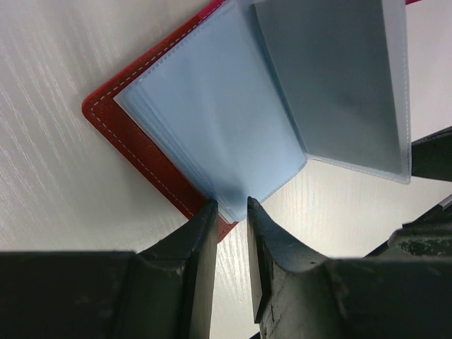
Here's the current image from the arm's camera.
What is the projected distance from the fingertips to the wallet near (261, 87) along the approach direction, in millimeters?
35
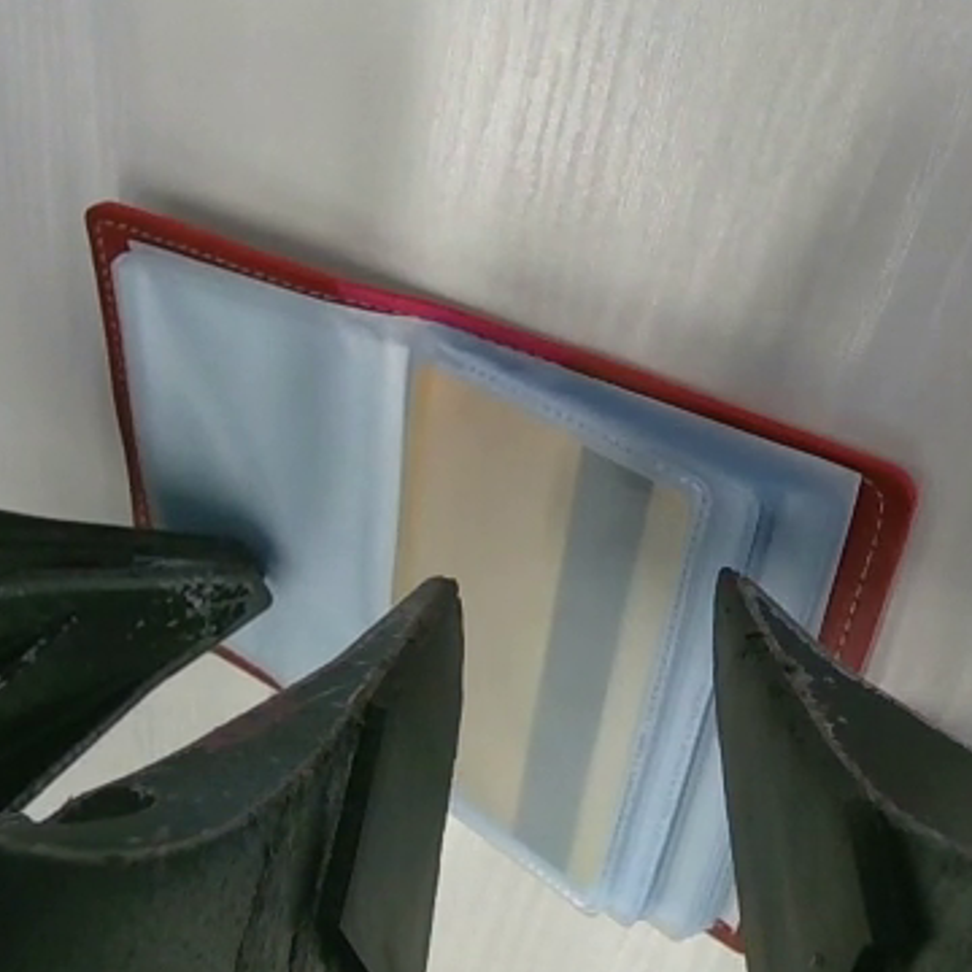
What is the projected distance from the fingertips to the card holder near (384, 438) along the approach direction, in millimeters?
41
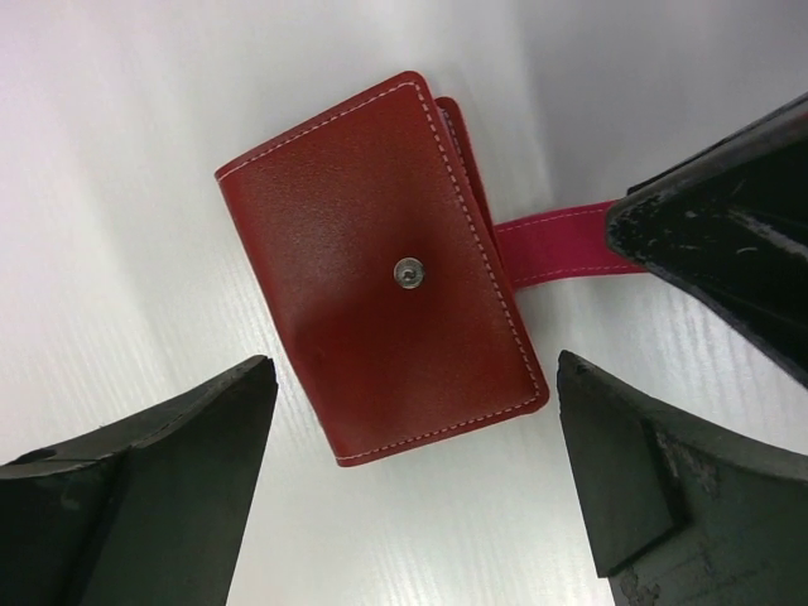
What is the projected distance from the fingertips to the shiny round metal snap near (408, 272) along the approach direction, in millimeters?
18
